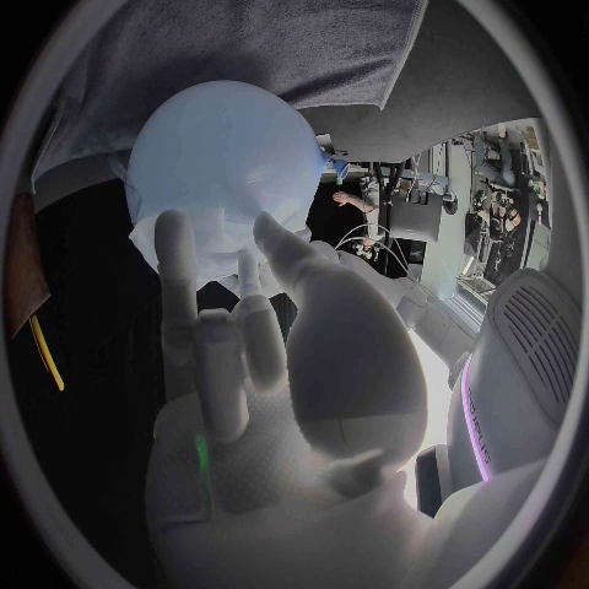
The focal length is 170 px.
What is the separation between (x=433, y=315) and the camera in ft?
1.236

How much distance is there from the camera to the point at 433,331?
1.211ft
